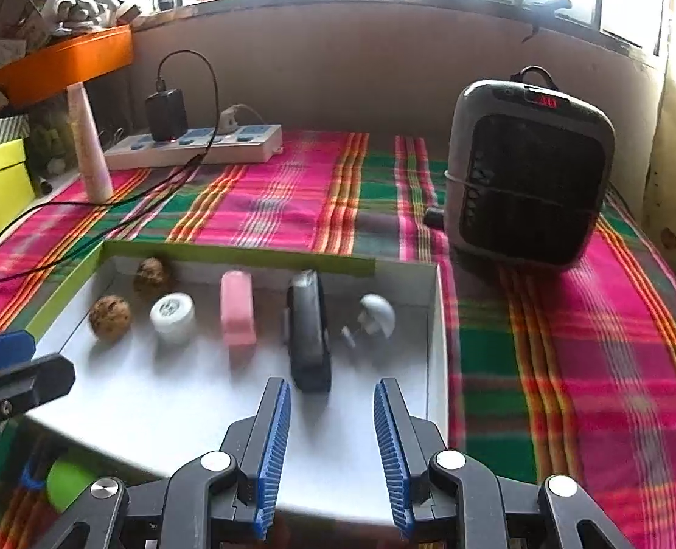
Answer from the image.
1. Checking: how far is the black block near column 308, row 331 from my camera right now?
~18.5 centimeters
2. Please tell me the depth of the grey heater near column 529, row 173 as seen from the camera.
~21.7 centimeters
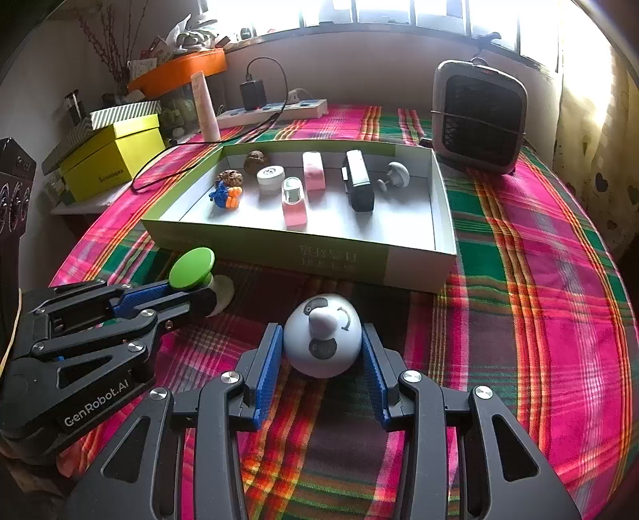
3. Checking: how far is the white dome toy near column 322, row 342 from my camera right now?
~10.7 centimeters
4. Please tell me the depth of the spot at pixel column 399, row 173 as seen from the camera.
~20.0 centimeters
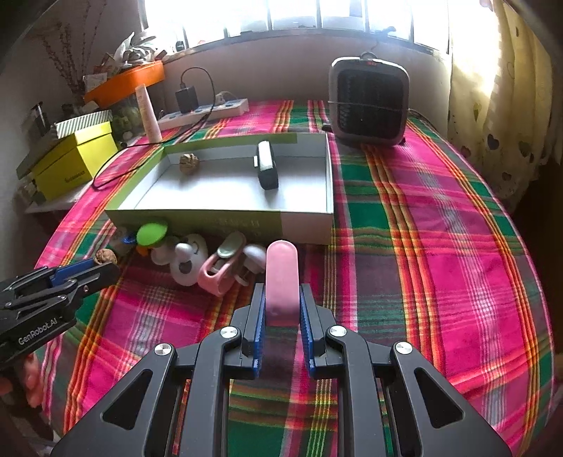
5. Checking: how far is the grey heater near column 369, row 102 from my camera right now?
~23.7 centimeters
6. Please tell me the depth of the spot at pixel column 336, row 153 as seen from the camera.
~27.6 centimeters
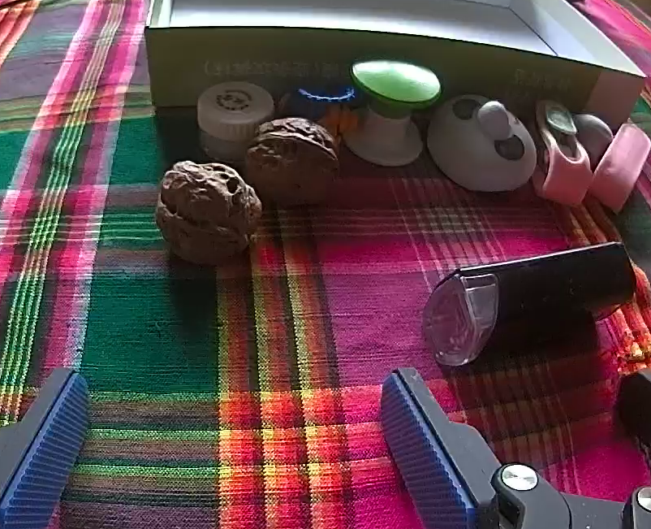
7. Checking: how far is the black cylinder near column 535, row 301 from my camera right now?
~12.3 centimeters
8. Please tell me the depth of the small white jar near column 230, row 114 as seen from the camera.
~16.2 centimeters
